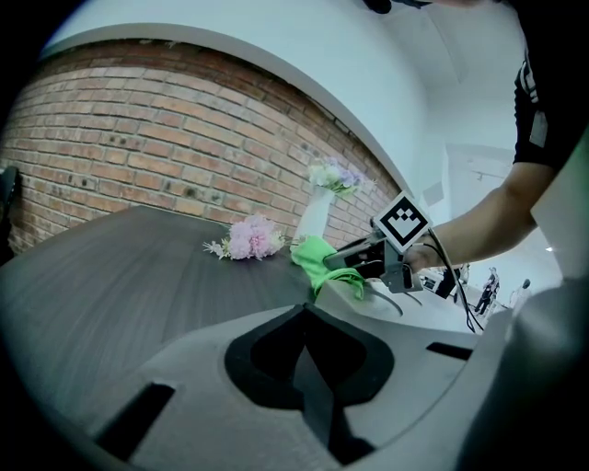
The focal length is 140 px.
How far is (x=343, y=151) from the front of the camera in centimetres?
69.6

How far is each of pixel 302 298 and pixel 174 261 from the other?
21.7cm

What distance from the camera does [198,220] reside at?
43.6 cm

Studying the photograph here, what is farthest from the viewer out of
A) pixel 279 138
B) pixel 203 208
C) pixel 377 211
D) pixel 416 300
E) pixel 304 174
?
pixel 377 211

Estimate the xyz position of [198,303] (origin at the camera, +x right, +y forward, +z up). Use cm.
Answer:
(-11.5, 13.0, -7.6)

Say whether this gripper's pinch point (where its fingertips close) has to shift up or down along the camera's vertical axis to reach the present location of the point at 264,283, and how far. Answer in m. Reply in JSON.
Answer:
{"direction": "down", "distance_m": 0.027}

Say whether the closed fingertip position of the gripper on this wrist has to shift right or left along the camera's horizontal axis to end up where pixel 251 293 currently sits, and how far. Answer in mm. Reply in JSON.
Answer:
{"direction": "left", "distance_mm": 77}

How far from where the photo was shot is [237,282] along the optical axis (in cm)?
20.1

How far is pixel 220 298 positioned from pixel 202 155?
1.680ft

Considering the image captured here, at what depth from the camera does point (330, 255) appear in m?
0.266

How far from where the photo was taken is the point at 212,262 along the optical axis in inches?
8.86

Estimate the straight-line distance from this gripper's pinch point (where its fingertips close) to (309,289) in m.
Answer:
0.158

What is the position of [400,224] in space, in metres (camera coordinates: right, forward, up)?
(0.138, 0.167, 0.017)

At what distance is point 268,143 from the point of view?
0.506 m

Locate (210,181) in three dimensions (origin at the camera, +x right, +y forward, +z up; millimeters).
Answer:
(-328, 446, 201)

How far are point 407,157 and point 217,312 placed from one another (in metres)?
1.347

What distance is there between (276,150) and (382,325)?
64.1 cm

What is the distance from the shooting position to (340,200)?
2.556 ft

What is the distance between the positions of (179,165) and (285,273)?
0.522 metres

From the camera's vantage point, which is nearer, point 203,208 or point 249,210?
point 203,208

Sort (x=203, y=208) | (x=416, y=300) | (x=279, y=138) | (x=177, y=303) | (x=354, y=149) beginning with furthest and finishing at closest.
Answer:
1. (x=354, y=149)
2. (x=279, y=138)
3. (x=203, y=208)
4. (x=416, y=300)
5. (x=177, y=303)

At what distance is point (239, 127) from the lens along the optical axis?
0.433 m

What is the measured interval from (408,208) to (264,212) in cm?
52.2

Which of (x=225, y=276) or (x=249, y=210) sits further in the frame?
(x=249, y=210)

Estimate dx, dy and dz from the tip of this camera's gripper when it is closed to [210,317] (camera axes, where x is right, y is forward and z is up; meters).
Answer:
(-0.101, 0.010, -0.032)

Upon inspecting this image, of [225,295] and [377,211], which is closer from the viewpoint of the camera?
[225,295]

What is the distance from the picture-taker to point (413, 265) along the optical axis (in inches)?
7.57
